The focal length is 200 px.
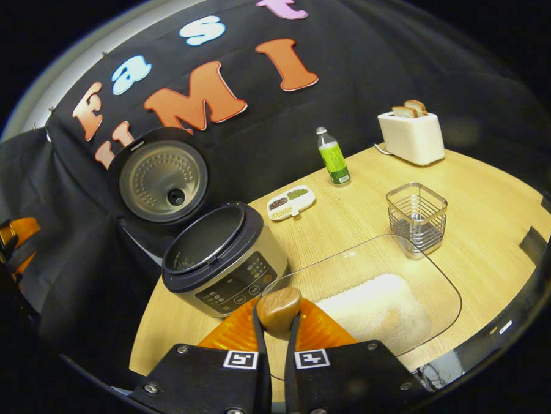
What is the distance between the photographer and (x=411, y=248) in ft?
0.83

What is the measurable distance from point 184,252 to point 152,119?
0.68m

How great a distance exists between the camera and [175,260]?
0.34 meters

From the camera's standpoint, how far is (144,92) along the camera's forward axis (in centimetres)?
56.1

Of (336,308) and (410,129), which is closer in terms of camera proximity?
(336,308)

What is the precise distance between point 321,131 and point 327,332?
0.54 m

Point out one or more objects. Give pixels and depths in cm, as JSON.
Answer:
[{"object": "wooden spoon", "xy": [279, 309], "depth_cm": 10.1}]

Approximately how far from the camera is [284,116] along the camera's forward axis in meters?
0.69

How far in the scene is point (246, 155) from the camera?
76.6 centimetres

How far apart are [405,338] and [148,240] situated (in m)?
1.22

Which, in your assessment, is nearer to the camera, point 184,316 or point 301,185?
point 184,316

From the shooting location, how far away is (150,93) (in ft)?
1.87

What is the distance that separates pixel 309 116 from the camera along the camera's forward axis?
0.69m

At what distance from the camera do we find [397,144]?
0.51 meters

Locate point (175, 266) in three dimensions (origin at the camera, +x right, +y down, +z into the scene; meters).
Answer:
(-0.190, 0.126, 0.323)

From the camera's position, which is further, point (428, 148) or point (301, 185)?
point (301, 185)

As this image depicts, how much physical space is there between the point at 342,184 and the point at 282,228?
0.24 metres

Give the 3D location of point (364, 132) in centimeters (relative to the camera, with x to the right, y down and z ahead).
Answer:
(37.8, -36.2, 72.2)
